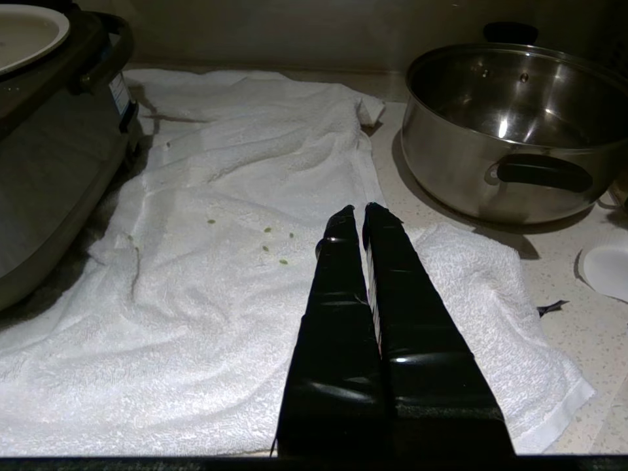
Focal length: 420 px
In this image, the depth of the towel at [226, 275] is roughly 39.7 cm.
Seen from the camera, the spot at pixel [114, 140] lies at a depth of 45.1 cm.
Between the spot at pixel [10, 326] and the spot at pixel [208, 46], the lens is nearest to the spot at pixel [10, 326].
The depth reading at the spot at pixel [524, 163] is 33.0 cm.
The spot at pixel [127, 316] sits 36.4 cm from the camera.
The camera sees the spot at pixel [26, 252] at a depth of 34.1 cm.
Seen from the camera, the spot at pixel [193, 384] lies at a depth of 32.1 cm.
